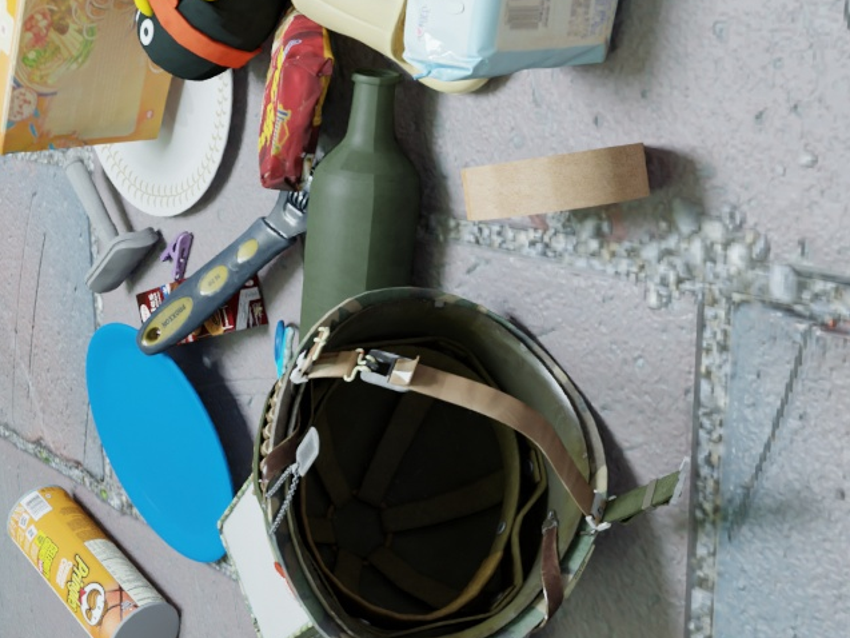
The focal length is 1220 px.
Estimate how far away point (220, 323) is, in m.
0.99
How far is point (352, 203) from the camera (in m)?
0.75
